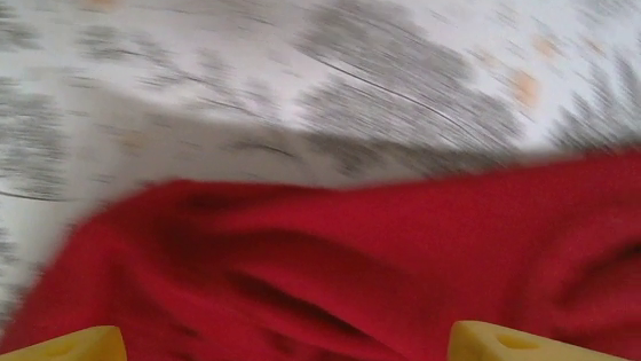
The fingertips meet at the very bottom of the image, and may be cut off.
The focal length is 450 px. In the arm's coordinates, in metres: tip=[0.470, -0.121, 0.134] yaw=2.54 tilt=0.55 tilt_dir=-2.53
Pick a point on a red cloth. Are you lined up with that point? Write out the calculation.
Red cloth: at (286, 314)
Where the gripper would land: (235, 273)
Offset right in the image ≈ 0.023 m
Offset up in the image ≈ -0.019 m
Image right, in the arm's axes = (cos(yaw), sin(yaw)) = (cos(2.54), sin(2.54)) = (-0.824, 0.566)
Image up, in the arm's axes = (-sin(yaw), cos(yaw)) = (-0.566, -0.824)
Move = offset right × image right + offset up × image up = 0.023 × (-0.824, 0.566) + (-0.019) × (-0.566, -0.824) = (-0.008, 0.029) m
New position = tip + move = (0.470, -0.121) + (-0.008, 0.029) = (0.462, -0.092) m
Distance to move = √((-0.008)² + 0.029²) = 0.030 m
Lined up (within 0.02 m)? 0.030 ≥ 0.02, so no
